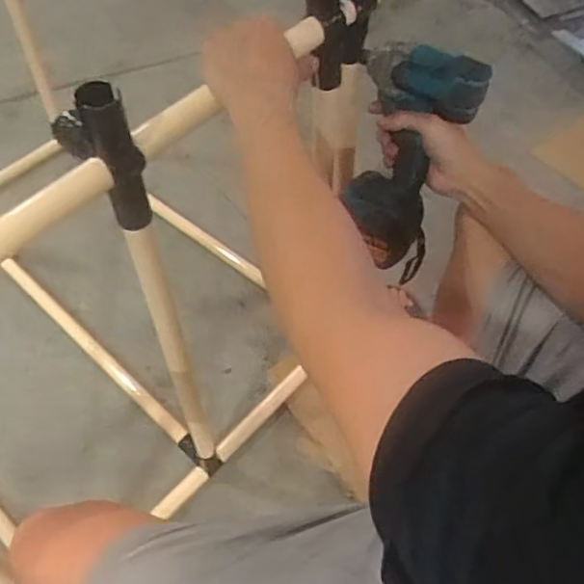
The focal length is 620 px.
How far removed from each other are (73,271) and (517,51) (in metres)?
1.344

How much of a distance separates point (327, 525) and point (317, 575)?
0.187 feet

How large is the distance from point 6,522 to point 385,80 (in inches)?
33.64

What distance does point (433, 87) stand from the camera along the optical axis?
2.179 feet

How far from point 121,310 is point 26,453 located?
304mm

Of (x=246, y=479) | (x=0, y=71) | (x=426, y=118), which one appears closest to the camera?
(x=426, y=118)

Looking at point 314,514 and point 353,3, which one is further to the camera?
point 353,3

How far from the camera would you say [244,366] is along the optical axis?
1.178 metres

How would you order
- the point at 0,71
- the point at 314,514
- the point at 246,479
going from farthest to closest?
the point at 0,71 → the point at 246,479 → the point at 314,514

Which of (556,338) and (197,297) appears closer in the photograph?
(556,338)

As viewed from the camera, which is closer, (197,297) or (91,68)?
(197,297)

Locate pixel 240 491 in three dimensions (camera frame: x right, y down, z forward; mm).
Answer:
(-85, 330, 1027)

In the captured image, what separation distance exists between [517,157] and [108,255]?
99.6 cm

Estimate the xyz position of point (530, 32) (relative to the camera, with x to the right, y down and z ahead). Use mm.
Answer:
(685, -746, 1781)

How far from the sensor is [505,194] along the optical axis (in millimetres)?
658

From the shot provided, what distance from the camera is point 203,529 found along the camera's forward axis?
0.512m

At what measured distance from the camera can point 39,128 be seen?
1554 mm

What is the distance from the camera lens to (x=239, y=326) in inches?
48.24

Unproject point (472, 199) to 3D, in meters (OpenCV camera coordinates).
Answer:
(0.196, -0.100, 0.674)

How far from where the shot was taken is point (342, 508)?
1.815 feet

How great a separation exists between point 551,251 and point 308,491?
609mm

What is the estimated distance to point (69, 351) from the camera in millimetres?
1142

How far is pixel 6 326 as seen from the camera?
1144 millimetres
